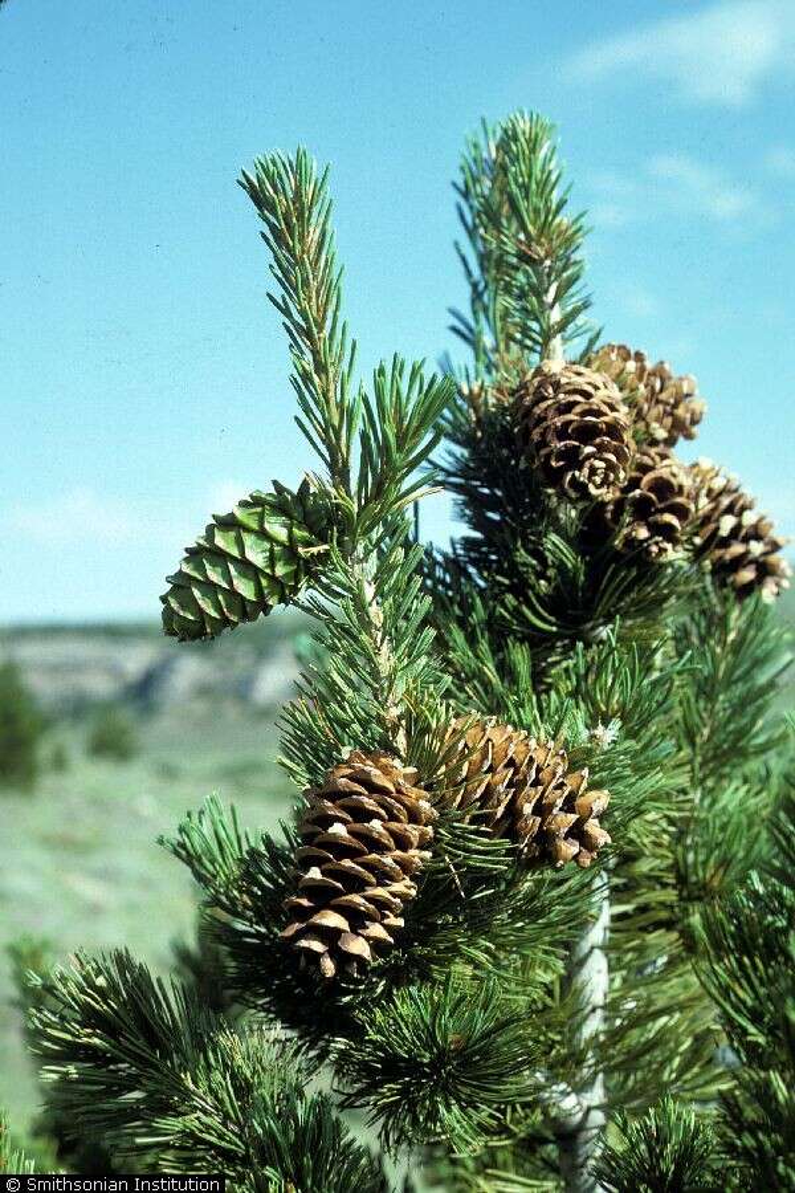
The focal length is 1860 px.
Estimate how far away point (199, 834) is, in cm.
92.2
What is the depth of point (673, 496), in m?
0.93
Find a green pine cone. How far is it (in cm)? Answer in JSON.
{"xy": [247, 562], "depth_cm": 81.2}
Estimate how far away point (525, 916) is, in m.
0.85
